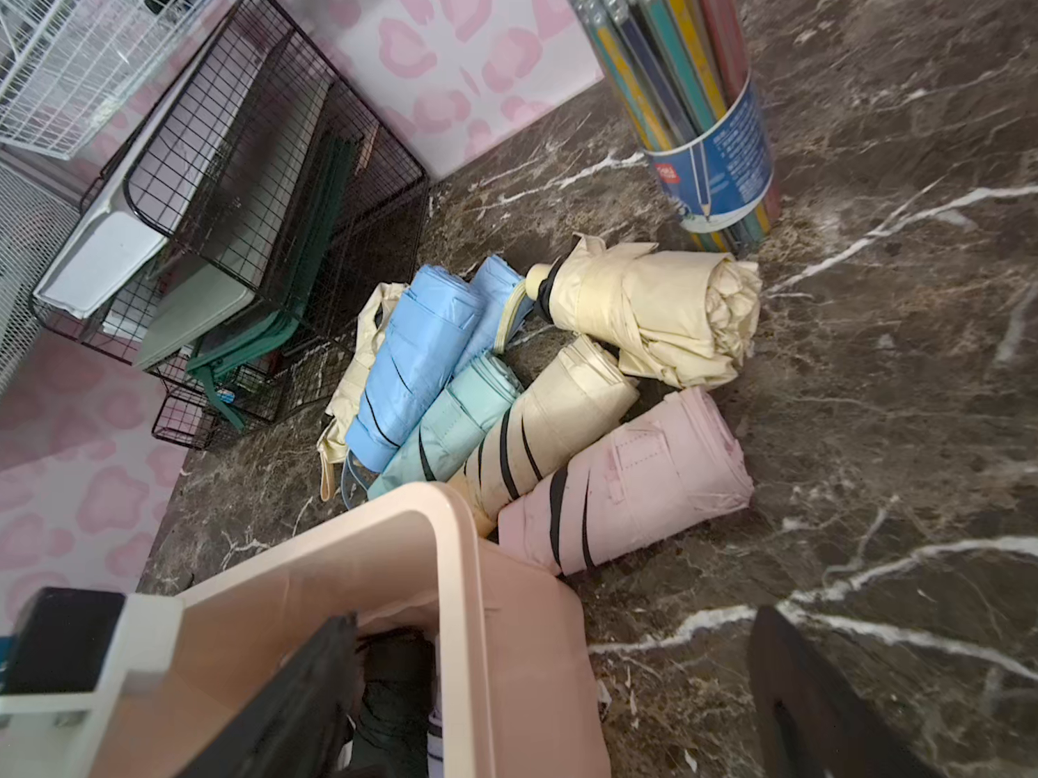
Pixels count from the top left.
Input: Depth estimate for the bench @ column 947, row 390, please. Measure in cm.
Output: Maybe 23.0 cm.
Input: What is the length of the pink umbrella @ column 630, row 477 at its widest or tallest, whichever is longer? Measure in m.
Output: Estimated 0.158 m.
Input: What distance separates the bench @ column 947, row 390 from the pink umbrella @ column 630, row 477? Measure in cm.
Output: Roughly 15.9 cm.
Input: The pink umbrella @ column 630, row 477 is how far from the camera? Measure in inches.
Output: Approximately 10.0 in.
